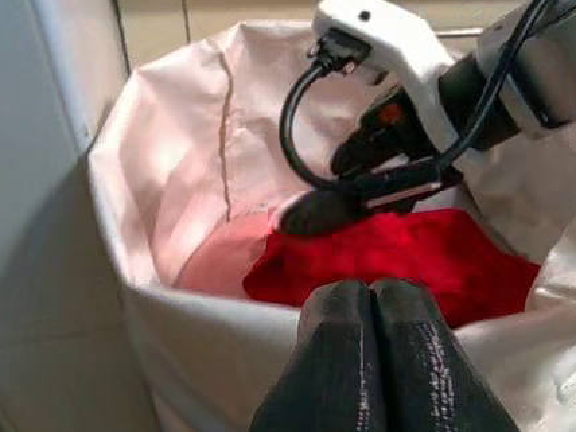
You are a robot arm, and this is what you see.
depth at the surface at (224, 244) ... 446 mm
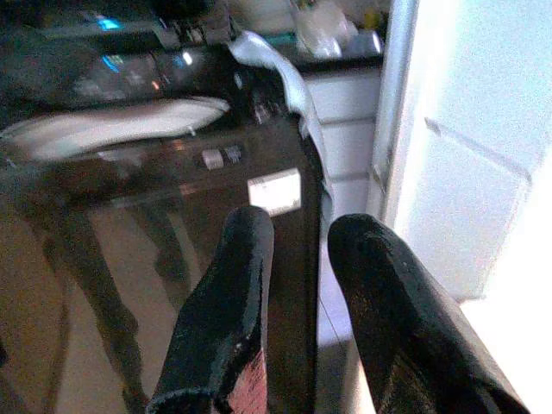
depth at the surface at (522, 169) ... 234 mm
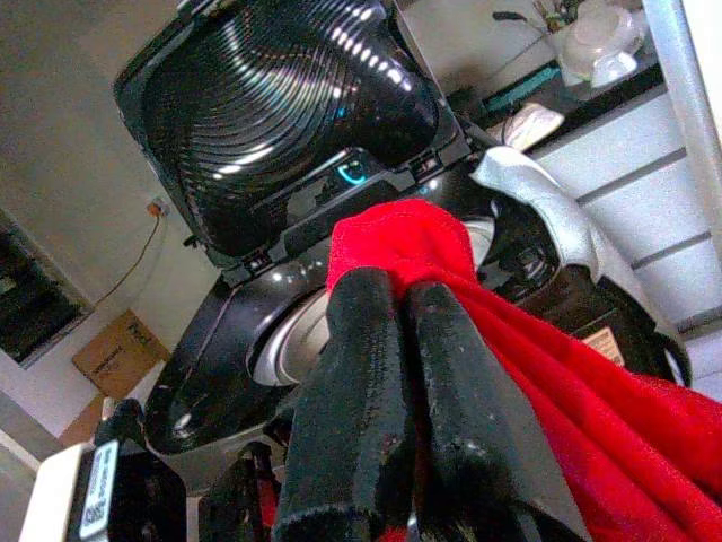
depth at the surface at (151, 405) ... 625 mm
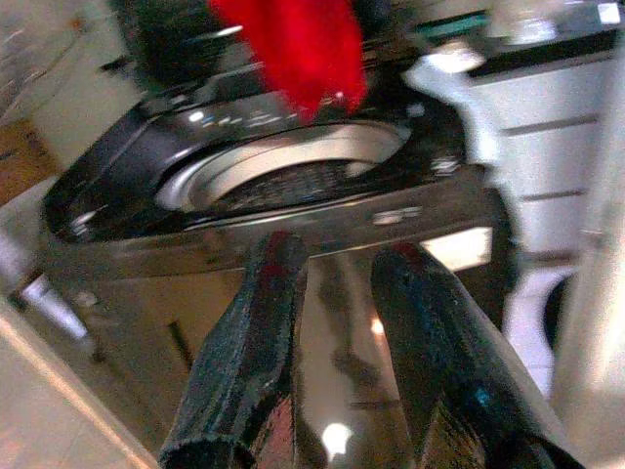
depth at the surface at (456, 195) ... 375 mm
